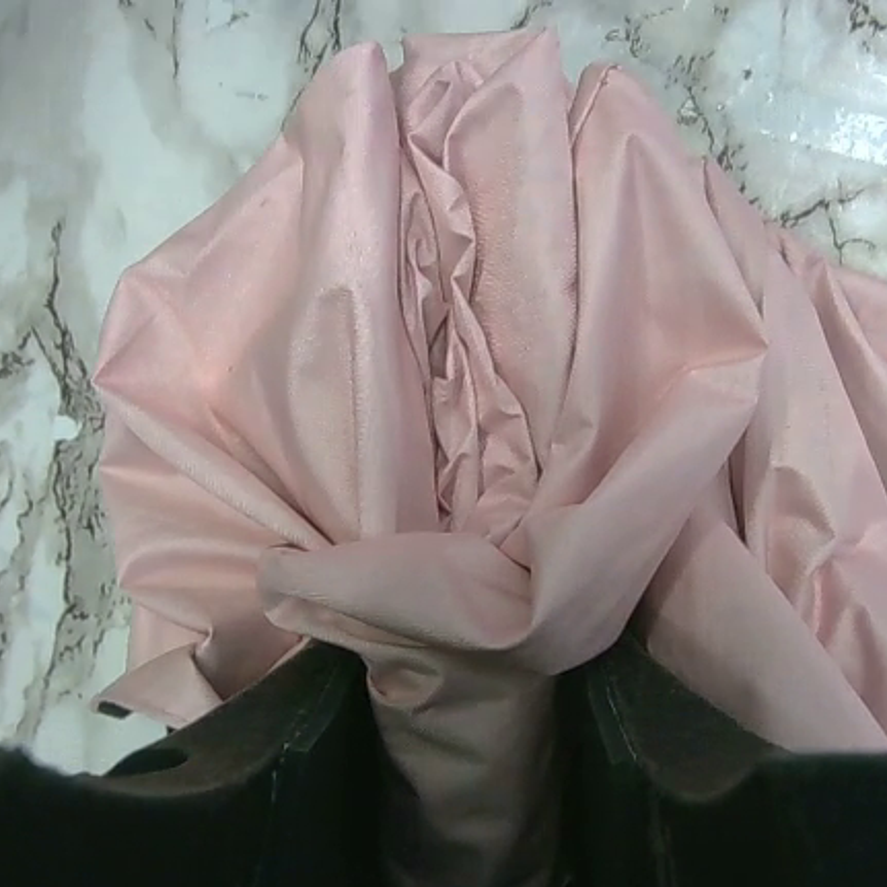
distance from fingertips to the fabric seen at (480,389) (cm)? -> I estimate 6 cm.
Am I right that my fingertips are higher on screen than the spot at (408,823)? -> Yes.
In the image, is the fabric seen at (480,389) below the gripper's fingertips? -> No.
